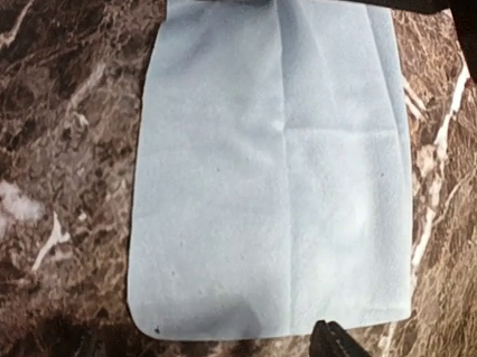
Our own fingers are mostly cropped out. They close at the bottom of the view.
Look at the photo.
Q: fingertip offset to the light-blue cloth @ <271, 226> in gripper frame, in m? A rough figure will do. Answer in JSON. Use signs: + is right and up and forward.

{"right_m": 0.02, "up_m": 0.02, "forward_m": 0.03}

